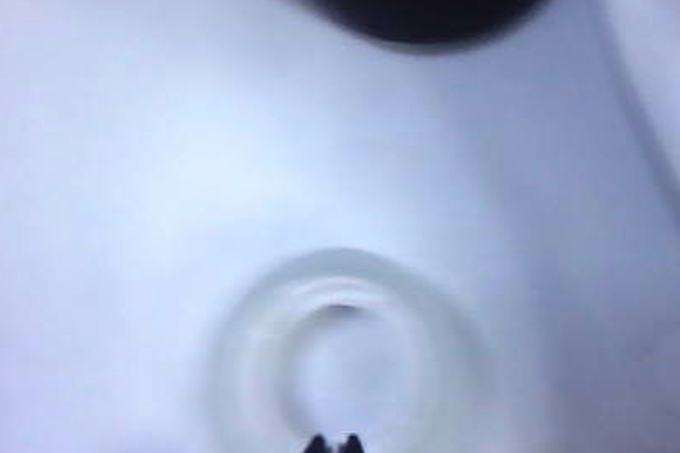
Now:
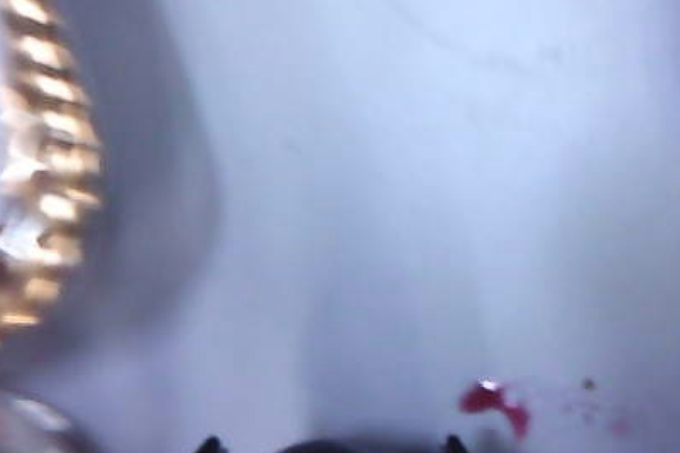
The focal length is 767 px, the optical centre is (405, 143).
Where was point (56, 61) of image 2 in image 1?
out of view
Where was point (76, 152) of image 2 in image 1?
out of view
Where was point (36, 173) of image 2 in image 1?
out of view
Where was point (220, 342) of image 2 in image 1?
out of view
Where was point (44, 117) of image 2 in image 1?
out of view
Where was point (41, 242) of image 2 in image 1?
out of view
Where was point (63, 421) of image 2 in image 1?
out of view
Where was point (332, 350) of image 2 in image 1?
out of view
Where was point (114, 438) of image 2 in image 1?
out of view
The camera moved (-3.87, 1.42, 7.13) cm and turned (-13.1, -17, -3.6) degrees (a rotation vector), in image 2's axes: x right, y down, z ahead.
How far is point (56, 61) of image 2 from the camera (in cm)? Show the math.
Same point in image 1: out of view, so can't triangulate
Depth by eye ~ 11.0 cm
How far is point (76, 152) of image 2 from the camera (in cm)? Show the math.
Same point in image 1: out of view, so can't triangulate
Depth by eye ~ 10.8 cm
